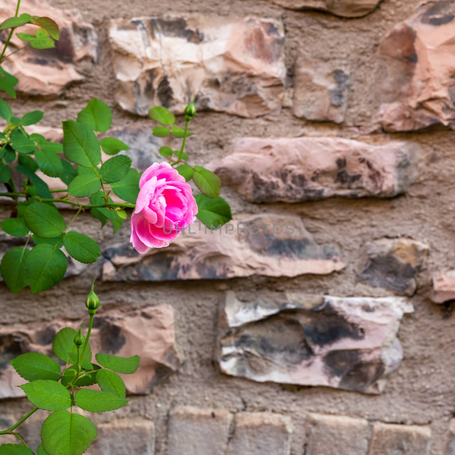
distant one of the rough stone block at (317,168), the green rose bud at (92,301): The rough stone block
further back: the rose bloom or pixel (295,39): Pixel (295,39)
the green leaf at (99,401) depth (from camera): 54.9 cm
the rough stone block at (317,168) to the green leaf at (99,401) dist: 38.8 cm
